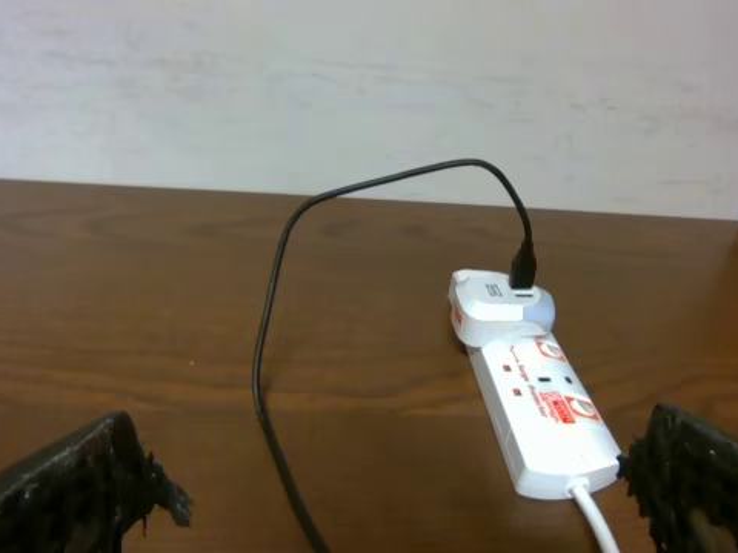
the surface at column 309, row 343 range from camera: 0.38m
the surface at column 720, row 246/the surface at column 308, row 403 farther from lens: the surface at column 720, row 246
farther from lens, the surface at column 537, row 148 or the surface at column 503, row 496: the surface at column 537, row 148
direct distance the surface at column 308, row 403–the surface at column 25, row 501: 0.26m
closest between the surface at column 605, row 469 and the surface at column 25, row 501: the surface at column 25, row 501
